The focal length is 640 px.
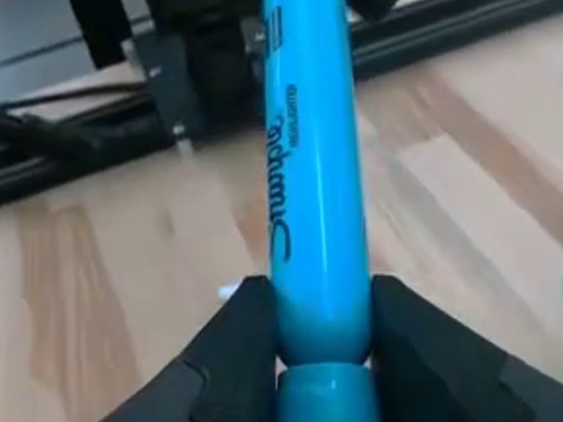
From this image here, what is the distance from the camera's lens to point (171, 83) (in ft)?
1.83

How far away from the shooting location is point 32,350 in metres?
0.40

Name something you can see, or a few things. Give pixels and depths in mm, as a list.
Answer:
- light blue marker (305, 168): 109 mm

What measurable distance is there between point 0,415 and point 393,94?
380mm

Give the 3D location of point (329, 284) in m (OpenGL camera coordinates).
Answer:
(0.007, -0.011, -0.100)

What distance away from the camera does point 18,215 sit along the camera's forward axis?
1.648 feet

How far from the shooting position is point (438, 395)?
0.07 m

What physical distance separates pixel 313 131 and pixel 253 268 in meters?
0.32

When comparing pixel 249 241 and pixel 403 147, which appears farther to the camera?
pixel 403 147

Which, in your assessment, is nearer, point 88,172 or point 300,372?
point 300,372

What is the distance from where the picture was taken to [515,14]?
0.58 meters

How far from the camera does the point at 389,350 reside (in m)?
0.09

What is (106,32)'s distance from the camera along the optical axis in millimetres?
893

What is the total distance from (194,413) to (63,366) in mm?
354

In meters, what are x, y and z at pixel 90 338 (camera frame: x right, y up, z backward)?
(-0.121, -0.081, -0.399)

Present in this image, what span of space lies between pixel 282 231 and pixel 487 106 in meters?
0.44

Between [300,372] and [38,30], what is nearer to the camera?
[300,372]

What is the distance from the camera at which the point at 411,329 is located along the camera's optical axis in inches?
3.36
